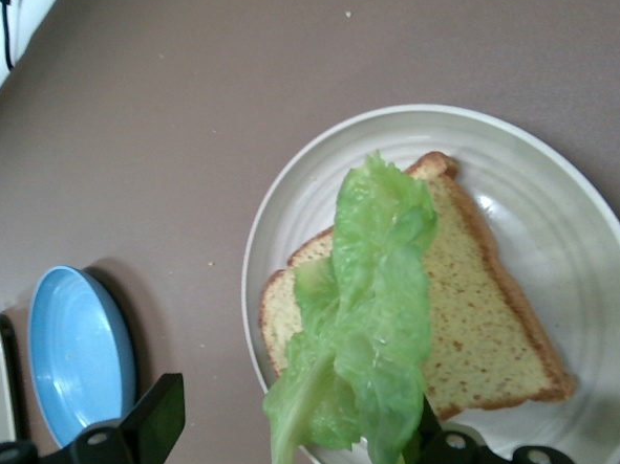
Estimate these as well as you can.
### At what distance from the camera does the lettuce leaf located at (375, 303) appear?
12.5 centimeters.

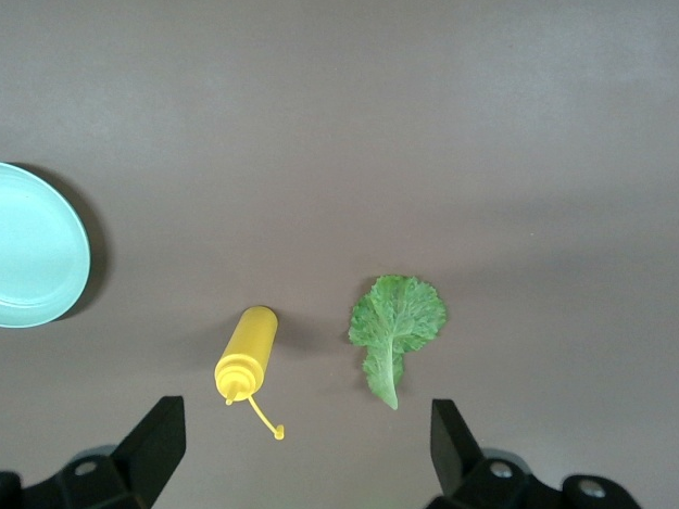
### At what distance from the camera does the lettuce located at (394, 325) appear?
52.3 centimeters.

